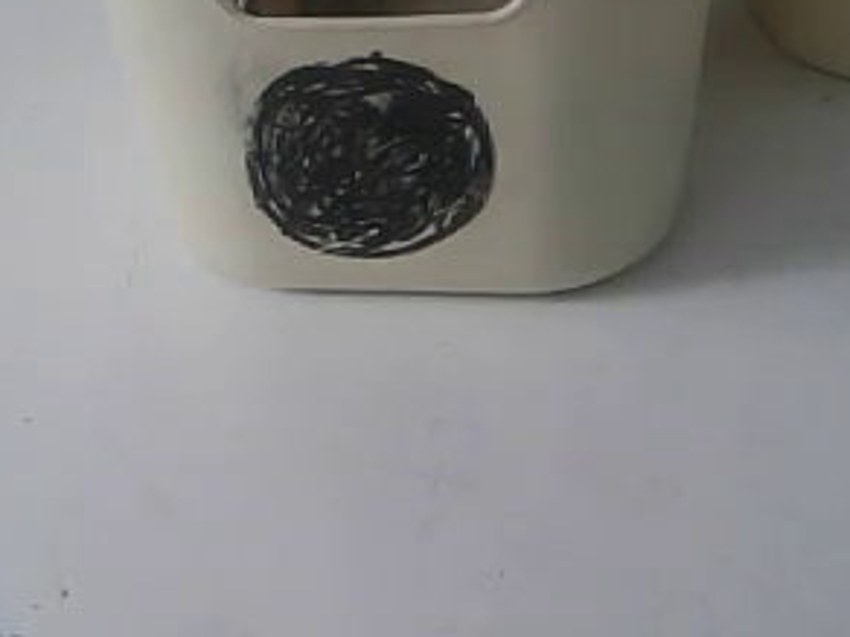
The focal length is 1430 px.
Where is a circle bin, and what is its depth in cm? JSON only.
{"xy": [487, 138], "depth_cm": 38.8}
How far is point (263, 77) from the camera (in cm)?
38.4
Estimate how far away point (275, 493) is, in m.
0.383
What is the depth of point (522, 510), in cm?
36.9
